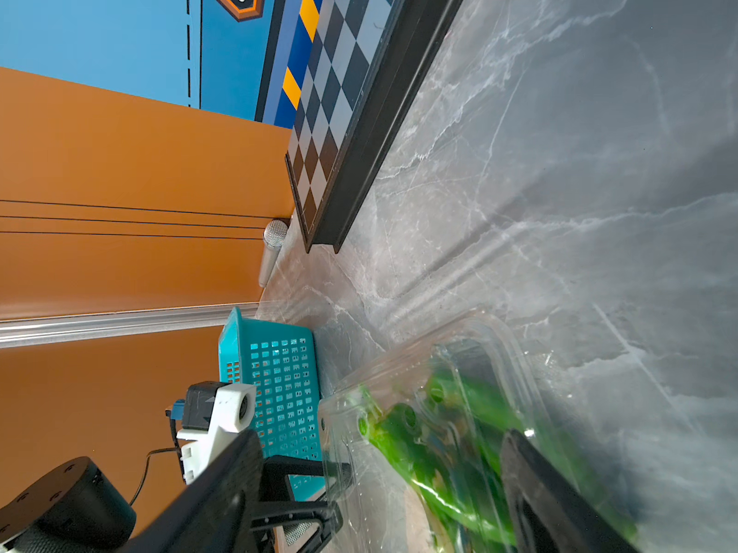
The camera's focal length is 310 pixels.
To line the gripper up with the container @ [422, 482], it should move 2 cm to the right and 9 cm down.
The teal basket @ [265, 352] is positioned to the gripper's left.
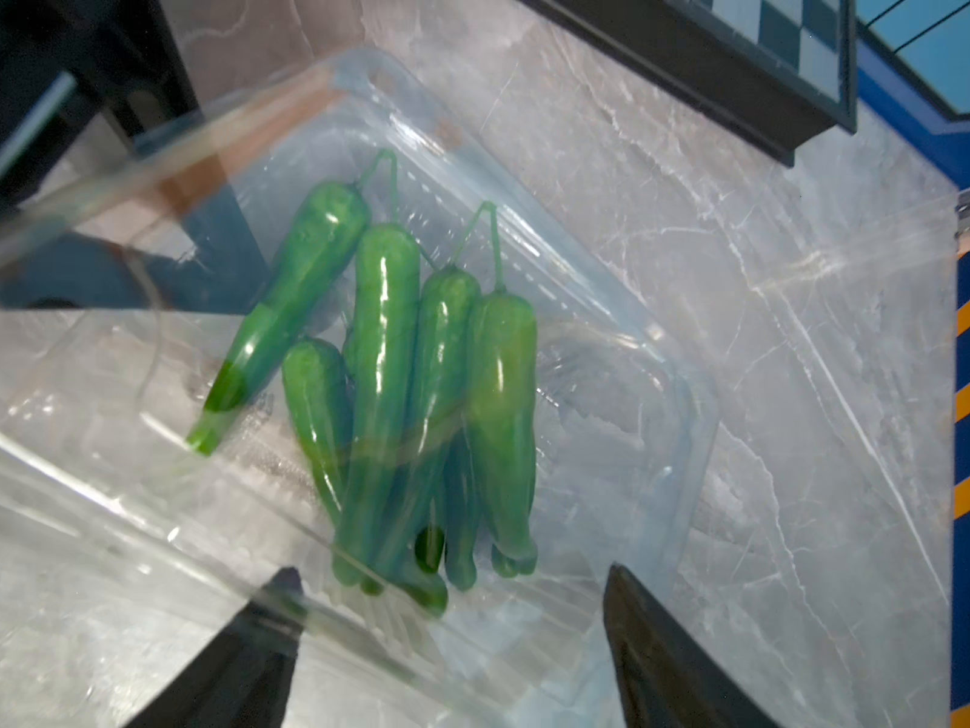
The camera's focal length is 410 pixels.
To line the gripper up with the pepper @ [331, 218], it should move 4 cm to the left and 7 cm up.
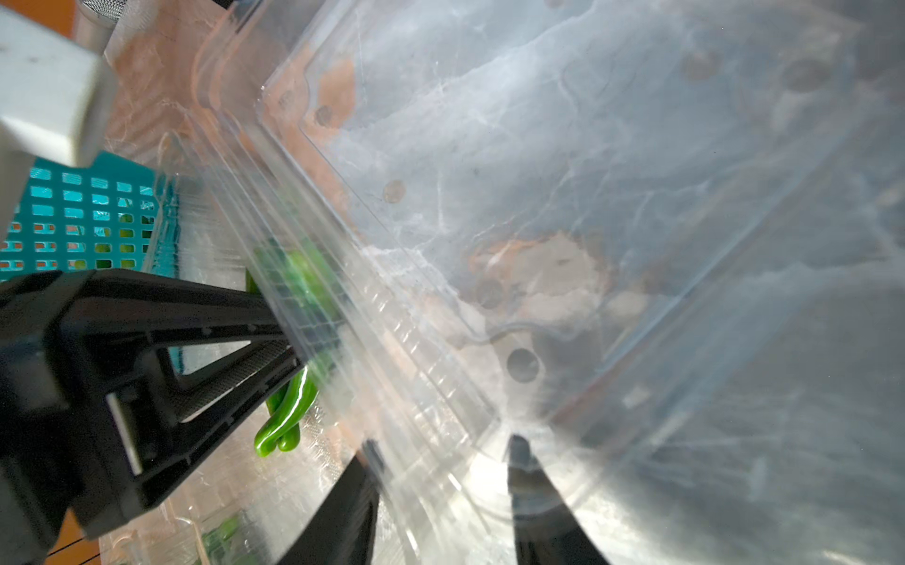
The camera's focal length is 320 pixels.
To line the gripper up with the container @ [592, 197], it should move 4 cm to the right and 6 cm up.
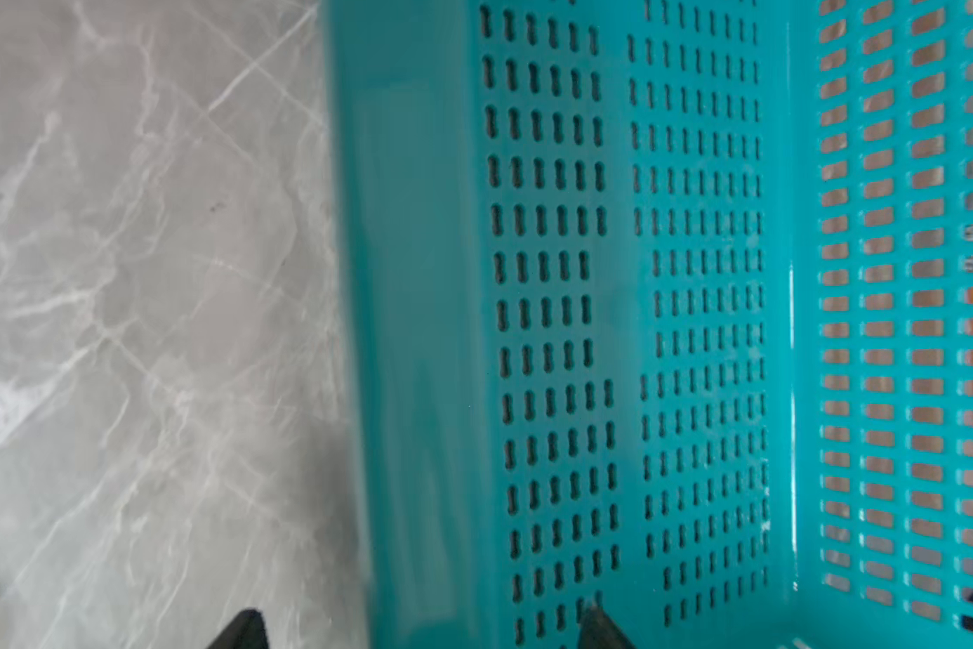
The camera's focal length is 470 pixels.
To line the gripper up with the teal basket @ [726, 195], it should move 13 cm to the right and 6 cm up.
